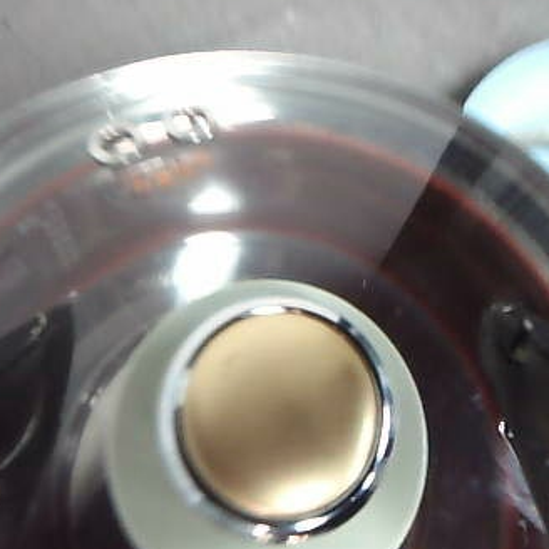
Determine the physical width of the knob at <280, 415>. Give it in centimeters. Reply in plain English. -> For the knob at <280, 415>, the width is 4.1 cm.
